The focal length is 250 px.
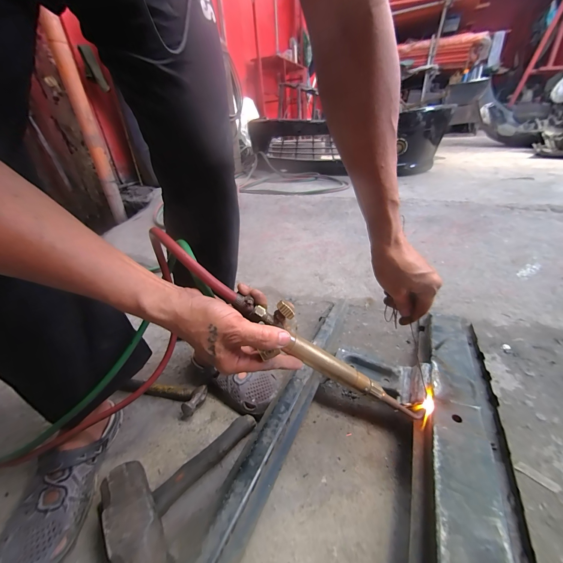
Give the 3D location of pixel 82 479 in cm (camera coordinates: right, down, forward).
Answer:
(-31.6, 31.5, 40.4)

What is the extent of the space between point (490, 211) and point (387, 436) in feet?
3.340

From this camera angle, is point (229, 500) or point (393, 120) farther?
point (229, 500)

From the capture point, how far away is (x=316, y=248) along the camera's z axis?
3.451 ft

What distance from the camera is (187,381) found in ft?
2.000

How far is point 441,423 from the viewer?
0.389 m

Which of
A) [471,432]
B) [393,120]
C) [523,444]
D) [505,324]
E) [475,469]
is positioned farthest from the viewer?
[505,324]

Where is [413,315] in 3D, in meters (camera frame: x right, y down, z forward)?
(0.195, 0.051, 0.375)

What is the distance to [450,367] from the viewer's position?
0.482 m

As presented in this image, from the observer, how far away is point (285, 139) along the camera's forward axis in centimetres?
182.2

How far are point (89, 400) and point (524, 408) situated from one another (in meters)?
0.817

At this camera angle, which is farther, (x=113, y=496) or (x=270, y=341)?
(x=113, y=496)

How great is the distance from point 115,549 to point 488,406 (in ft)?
1.987

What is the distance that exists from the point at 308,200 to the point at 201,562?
1.293 meters

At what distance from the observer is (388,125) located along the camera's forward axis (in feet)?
0.927

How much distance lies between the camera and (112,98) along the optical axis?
1.585 metres

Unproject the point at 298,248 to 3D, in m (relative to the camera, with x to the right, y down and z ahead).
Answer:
(0.072, -0.138, 1.069)

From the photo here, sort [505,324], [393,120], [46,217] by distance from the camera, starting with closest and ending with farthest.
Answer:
1. [46,217]
2. [393,120]
3. [505,324]

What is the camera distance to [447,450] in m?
0.355

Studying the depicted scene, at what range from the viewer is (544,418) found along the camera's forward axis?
1.614ft

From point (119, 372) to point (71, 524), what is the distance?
211 mm

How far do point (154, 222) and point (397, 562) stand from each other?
1574mm

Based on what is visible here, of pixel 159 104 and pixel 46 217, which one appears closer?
pixel 46 217
